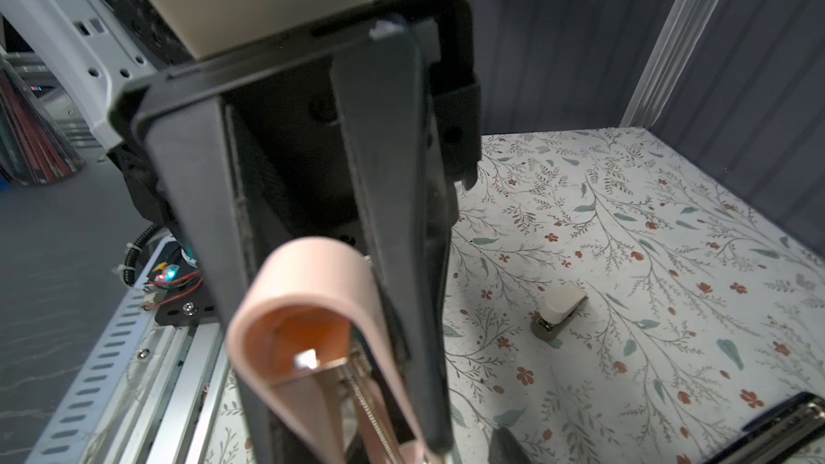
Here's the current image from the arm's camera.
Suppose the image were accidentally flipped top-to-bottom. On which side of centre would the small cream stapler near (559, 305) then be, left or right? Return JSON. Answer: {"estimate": "right"}
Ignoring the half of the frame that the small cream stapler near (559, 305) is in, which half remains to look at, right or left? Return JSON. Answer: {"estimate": "left"}
